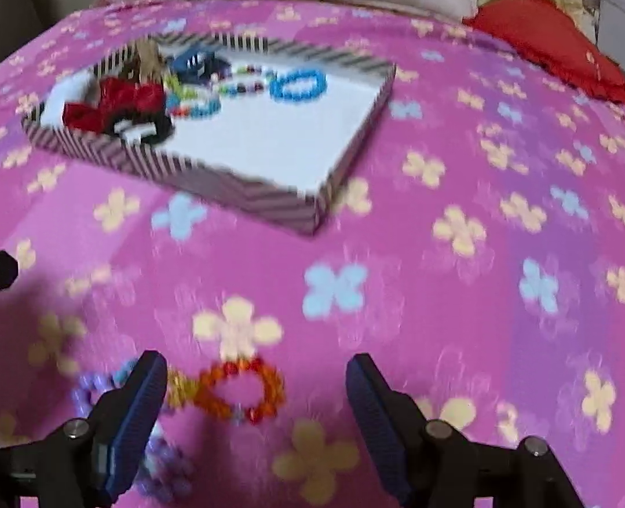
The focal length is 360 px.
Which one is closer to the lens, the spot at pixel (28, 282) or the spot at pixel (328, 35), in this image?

The spot at pixel (28, 282)

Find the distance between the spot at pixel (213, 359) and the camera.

16.9 cm

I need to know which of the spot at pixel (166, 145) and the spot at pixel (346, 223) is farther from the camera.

The spot at pixel (166, 145)

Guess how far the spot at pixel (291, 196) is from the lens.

19.5 cm

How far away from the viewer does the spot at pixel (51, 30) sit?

55.2 cm

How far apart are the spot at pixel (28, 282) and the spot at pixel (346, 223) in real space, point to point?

22.4 cm

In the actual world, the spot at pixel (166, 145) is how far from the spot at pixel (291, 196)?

15.1 cm

